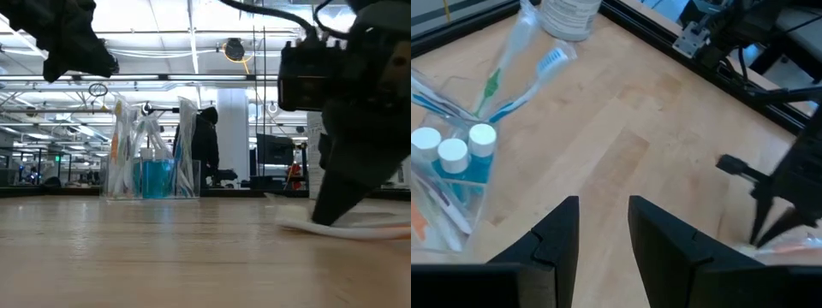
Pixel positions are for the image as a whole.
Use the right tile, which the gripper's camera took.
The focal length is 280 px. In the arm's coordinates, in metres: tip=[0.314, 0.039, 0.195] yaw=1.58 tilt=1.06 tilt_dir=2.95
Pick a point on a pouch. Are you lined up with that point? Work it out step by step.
Pouch: pixel (413, 172)
Going straight down, the gripper lands at: (518, 304)
Offset right in the image ≈ -0.095 m
Offset up in the image ≈ 0.051 m
Image right, in the arm's axes = (cos(yaw), sin(yaw)) = (cos(1.58), sin(1.58)) = (-0.009, 1.000)
Image up, in the arm's axes = (-sin(yaw), cos(yaw)) = (-1.000, -0.009)
Move = offset right × image right + offset up × image up = -0.095 × (-0.009, 1.000) + 0.051 × (-1.000, -0.009) = (-0.050, -0.095) m
Target = tip + move = (0.314, 0.039) + (-0.050, -0.095) = (0.264, -0.056) m
Length of the move = √((-0.050)² + (-0.095)²) = 0.107 m
Lined up (within 0.02 m)? 0.107 ≥ 0.02, so no
